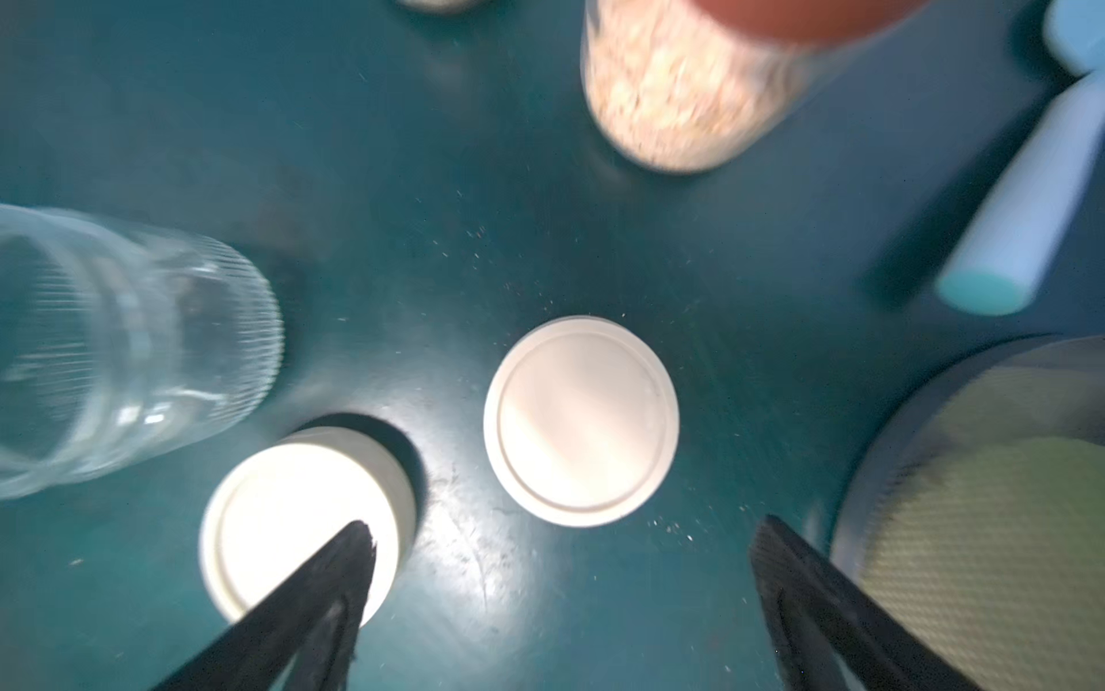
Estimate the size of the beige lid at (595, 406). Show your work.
Actual span ≈ 8.1 cm
Edges: (511, 497), (650, 349)
Span in the image = √((650 − 511)² + (497 − 349)²) = 203 px
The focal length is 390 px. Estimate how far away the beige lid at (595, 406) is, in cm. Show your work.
Depth = focal length × actual span / span in the image = 390 × 8.1 / 203 = 15.6 cm
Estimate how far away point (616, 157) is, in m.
0.173
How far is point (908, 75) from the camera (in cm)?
17.3
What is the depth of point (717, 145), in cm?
13.8
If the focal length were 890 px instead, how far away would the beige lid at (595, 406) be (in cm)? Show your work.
Depth = focal length × actual span / span in the image = 890 × 8.1 / 203 = 35.5 cm
